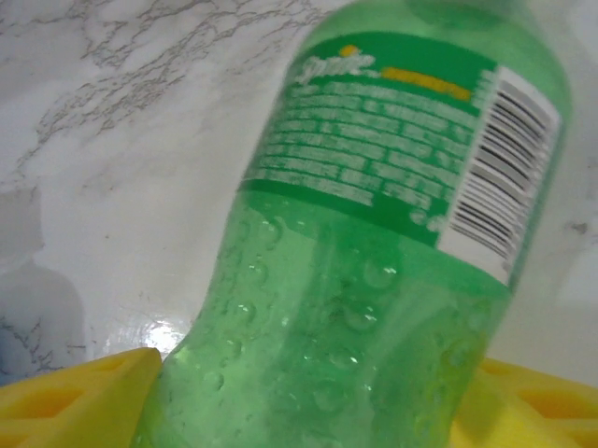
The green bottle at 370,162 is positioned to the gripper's right.
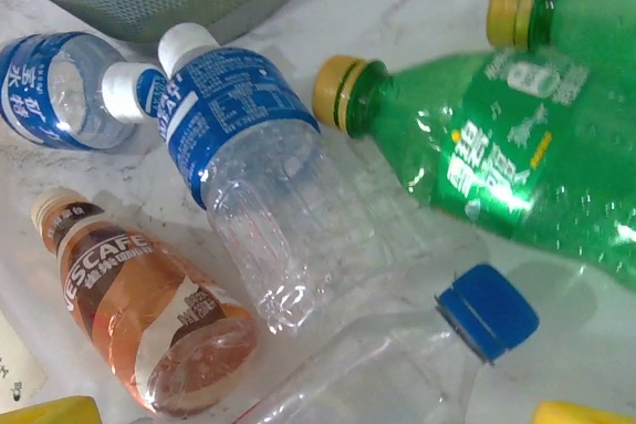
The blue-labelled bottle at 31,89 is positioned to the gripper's left.
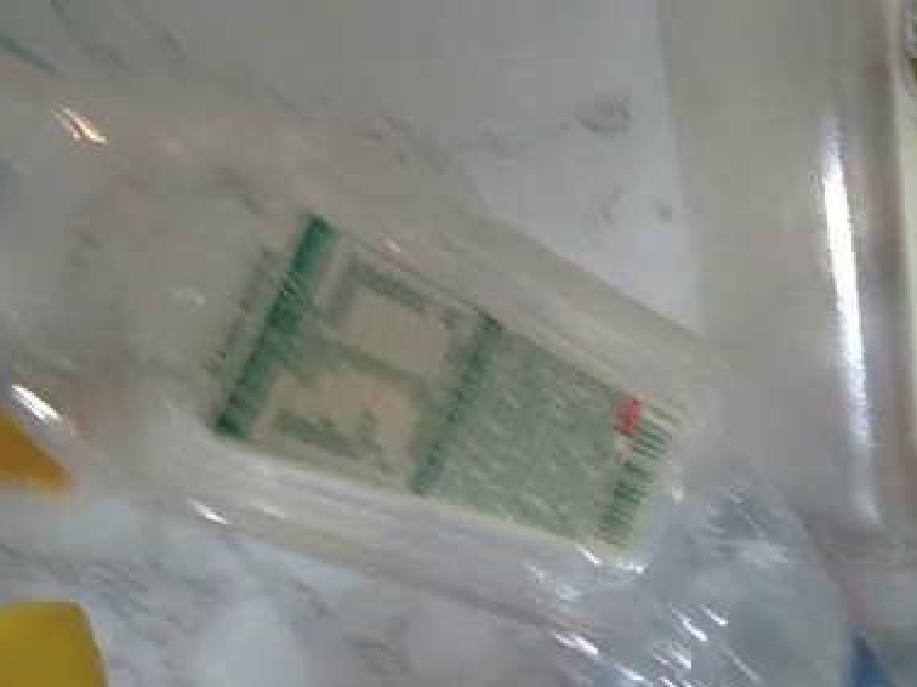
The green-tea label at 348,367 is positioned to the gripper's left.
